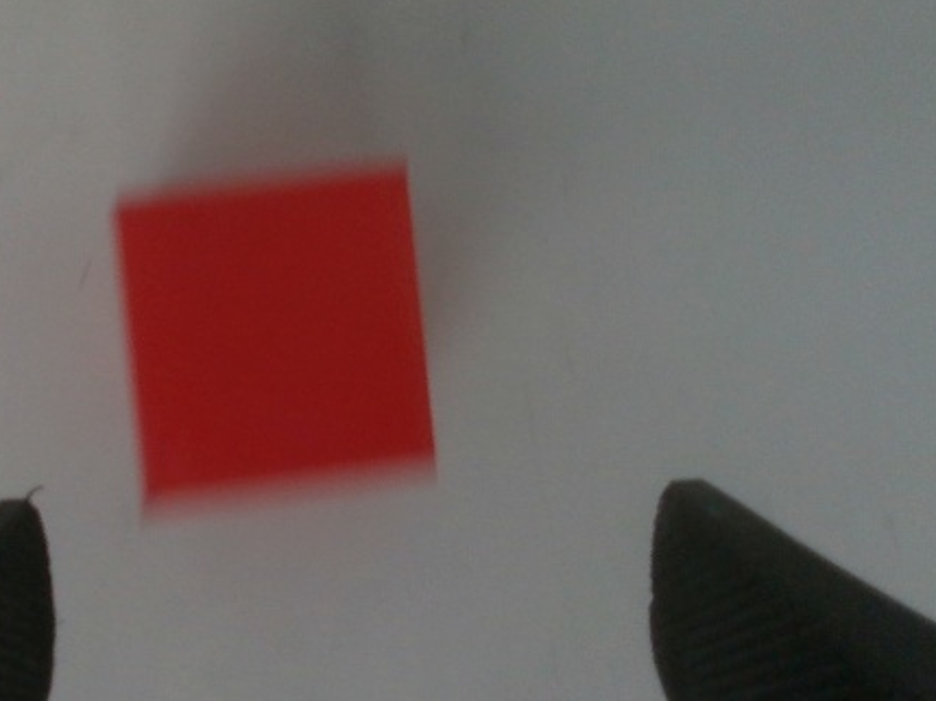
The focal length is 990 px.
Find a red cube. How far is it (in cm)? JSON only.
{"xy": [271, 333], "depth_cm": 16.1}
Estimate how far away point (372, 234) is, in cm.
16.3
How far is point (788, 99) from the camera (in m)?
0.213
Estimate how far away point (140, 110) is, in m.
0.207
